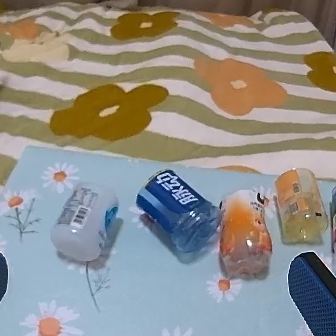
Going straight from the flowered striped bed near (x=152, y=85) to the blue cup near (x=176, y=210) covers 596 mm.
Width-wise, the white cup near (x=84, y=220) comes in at 57 mm.
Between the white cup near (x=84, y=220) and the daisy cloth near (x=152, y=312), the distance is 125 mm.
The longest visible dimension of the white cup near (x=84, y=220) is 95 mm.
